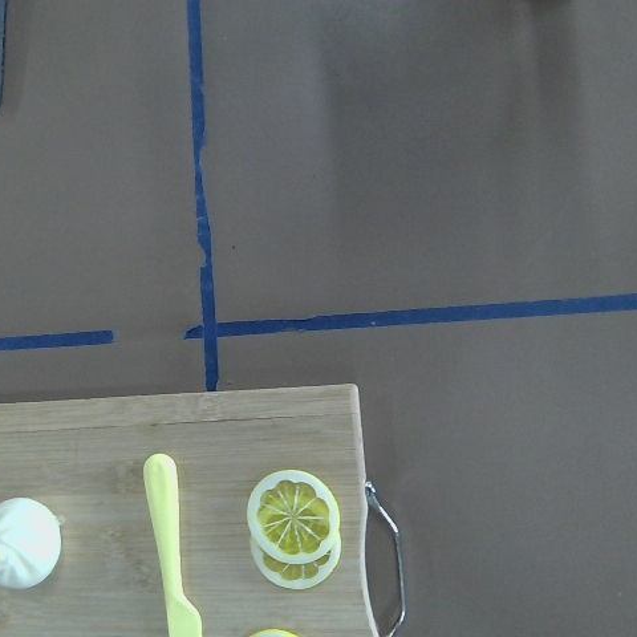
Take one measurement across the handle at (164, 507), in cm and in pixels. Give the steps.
Real size ≈ 9.2 cm
Endpoints: (157, 454), (177, 593)
Size in the image = √((177 − 157)² + (593 − 454)²) = 140 px
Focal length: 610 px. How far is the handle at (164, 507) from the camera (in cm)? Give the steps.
Depth = focal length × real size ÷ size in the image = 610 × 9.2 ÷ 140 = 40.1 cm
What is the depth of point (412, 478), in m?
0.400
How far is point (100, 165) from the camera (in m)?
0.453
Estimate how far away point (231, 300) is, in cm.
42.9
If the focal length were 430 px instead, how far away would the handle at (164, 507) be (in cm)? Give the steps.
Depth = focal length × real size ÷ size in the image = 430 × 9.2 ÷ 140 = 28.3 cm
